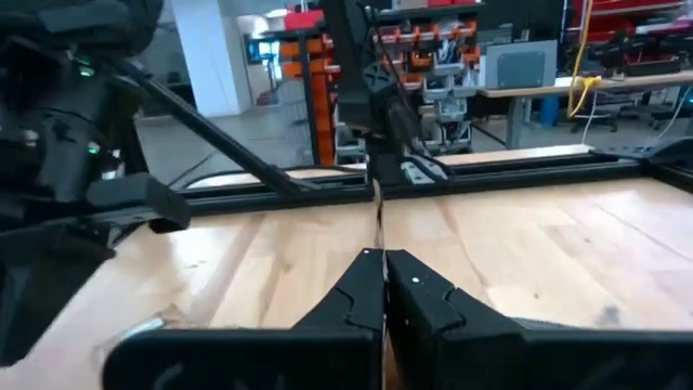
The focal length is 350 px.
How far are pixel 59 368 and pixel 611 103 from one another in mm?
4376

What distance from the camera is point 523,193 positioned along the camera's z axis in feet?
1.54

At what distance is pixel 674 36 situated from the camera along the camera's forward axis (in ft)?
7.29

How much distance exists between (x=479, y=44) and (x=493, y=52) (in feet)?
0.26

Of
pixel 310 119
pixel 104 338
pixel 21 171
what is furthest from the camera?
pixel 310 119

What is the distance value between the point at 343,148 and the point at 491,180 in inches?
58.21

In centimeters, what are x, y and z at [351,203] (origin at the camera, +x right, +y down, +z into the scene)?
(0.4, 0.6, 49.2)

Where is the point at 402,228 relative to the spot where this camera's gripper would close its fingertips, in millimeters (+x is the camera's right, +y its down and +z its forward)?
(52, 16, 304)

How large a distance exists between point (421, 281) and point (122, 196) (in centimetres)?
17.5

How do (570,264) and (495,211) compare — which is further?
(495,211)

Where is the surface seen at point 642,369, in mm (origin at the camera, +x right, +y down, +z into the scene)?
(31, 18, 37)

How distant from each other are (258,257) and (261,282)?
49 millimetres

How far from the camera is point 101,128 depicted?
20.4 centimetres

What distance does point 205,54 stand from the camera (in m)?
4.13

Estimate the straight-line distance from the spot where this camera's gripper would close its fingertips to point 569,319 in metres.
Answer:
0.23

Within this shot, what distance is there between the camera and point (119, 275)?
0.37 metres

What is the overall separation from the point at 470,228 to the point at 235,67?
4438 mm

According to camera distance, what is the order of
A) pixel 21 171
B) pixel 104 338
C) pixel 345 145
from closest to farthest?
pixel 21 171, pixel 104 338, pixel 345 145

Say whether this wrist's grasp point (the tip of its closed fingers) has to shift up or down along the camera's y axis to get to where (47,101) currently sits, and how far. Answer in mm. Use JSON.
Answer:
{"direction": "up", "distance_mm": 72}

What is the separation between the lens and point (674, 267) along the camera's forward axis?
30.3 cm

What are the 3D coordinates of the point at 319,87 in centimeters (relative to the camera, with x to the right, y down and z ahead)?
(-17.2, -67.4, 213.3)

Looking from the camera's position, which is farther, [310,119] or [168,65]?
[168,65]

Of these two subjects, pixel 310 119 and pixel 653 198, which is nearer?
pixel 653 198

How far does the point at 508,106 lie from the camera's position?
209.7 cm

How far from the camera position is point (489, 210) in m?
0.43

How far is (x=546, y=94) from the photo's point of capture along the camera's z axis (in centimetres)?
178.1

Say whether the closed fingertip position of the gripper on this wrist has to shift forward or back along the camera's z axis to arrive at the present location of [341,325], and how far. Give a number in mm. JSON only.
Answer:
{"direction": "back", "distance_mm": 48}
